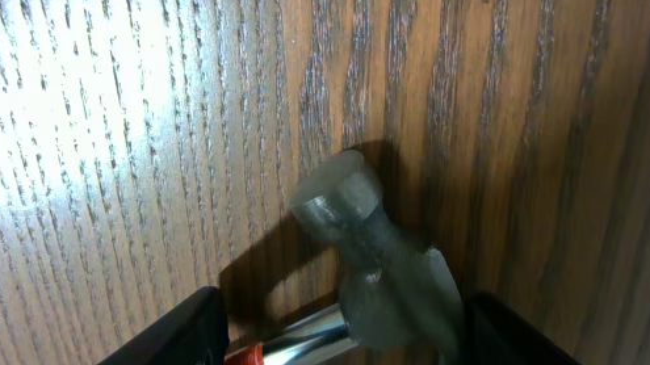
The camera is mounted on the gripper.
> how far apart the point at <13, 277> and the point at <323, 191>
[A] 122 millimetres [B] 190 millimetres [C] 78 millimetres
C
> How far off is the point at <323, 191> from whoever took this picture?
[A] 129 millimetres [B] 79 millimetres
B
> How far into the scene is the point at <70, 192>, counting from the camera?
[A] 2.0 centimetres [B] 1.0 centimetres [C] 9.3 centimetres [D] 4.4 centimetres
C
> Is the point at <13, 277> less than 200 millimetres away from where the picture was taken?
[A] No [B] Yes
B
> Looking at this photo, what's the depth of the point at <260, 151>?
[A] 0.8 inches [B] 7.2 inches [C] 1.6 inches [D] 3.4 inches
D
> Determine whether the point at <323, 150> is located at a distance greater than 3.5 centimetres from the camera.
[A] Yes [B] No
A
